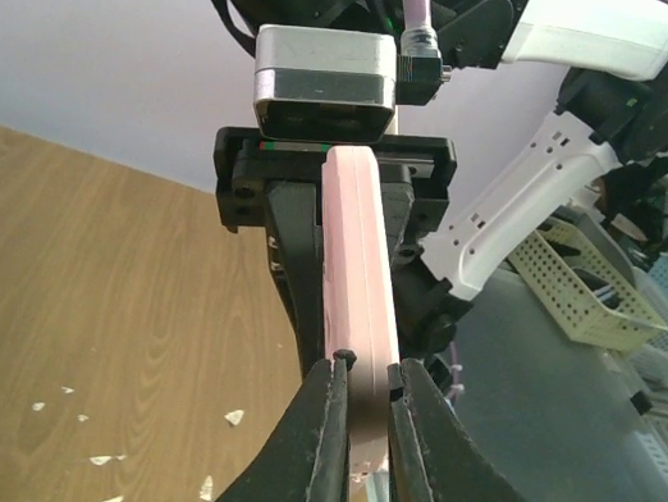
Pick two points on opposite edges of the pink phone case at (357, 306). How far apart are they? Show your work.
Real size ~ 7.1 cm
Opposite edges: (342, 146), (374, 472)
Size in pixels = sqrt((374 - 342)**2 + (472 - 146)**2) = 328 px
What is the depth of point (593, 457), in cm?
62.6
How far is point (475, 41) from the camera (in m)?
0.265
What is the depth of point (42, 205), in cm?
52.2
